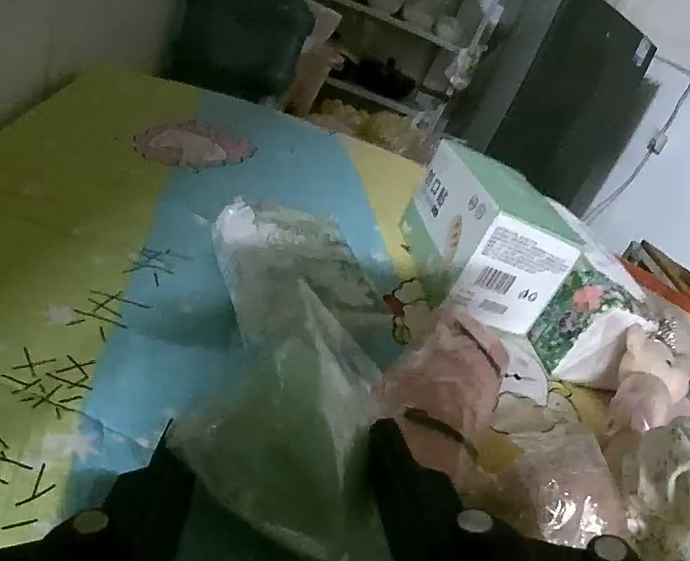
Identify whichever of the spot at x=390, y=56 and the spot at x=544, y=58 lies farther from the camera.

The spot at x=390, y=56.

Let me know the depth of the spot at x=242, y=86.

About 85 centimeters.

Tell me the distance between the spot at x=544, y=58 and the spot at x=377, y=25.

About 74 centimeters.

Check whether the distance from the camera to the spot at x=87, y=74 is below 20 centimeters. (yes/no)

No.

Compute the depth of the spot at x=638, y=54 in camera coordinates.

About 159 centimeters.

Say which is more distant from the camera: the spot at x=377, y=25 or the spot at x=172, y=538.

The spot at x=377, y=25.

How far from the spot at x=87, y=74 is the spot at x=242, y=86?

About 57 centimeters.

